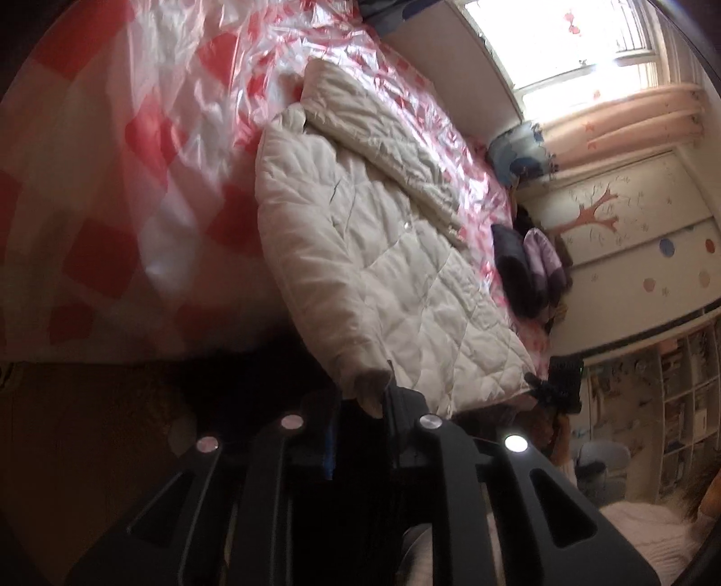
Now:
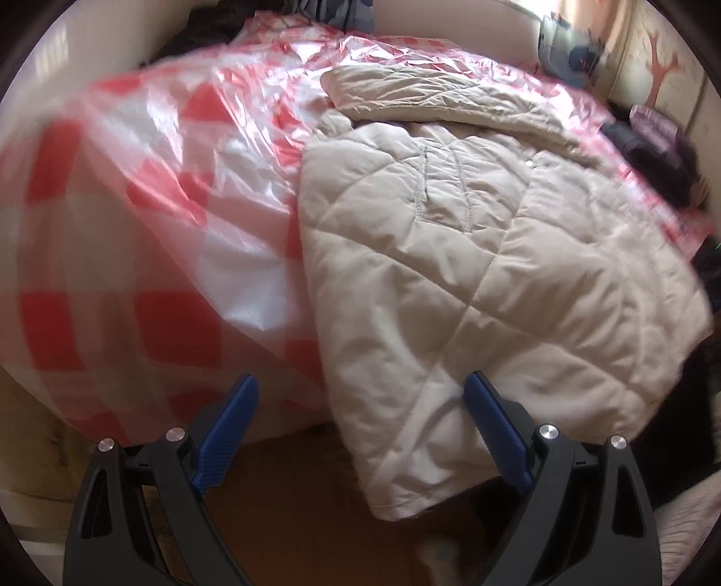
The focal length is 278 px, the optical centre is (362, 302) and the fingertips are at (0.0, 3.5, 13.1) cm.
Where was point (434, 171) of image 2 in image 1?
[333, 206]
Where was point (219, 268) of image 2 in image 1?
[159, 229]
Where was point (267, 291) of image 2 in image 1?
[183, 258]
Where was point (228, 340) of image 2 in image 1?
[135, 283]
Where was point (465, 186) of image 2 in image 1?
[346, 230]
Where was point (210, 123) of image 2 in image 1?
[211, 74]
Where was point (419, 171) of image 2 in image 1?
[324, 201]
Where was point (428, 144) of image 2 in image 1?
[343, 178]
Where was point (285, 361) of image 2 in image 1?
[171, 316]
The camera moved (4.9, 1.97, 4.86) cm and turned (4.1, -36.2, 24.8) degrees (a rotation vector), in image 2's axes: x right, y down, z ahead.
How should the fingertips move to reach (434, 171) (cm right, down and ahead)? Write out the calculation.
Same point in image 1: (333, 206)
Lens distortion: too large to triangulate
Depth: about 19.3 cm
Right of the camera: about 5.6 cm
Down from the camera: about -10.1 cm
Offset = (right, down, depth) - fingertips = (5.6, -10.1, 19.3) - (0.0, 3.5, 13.1) = (5.6, -13.6, 6.2) cm
Between the fingers? no
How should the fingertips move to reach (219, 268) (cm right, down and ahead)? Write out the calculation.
Same point in image 1: (159, 229)
Lens distortion: too large to triangulate
Depth: about 13.9 cm
Right of the camera: about -7.9 cm
Down from the camera: about -1.9 cm
Offset = (right, down, depth) - fingertips = (-7.9, -1.9, 13.9) - (0.0, 3.5, 13.1) = (-7.9, -5.4, 0.8) cm
Between the fingers? no
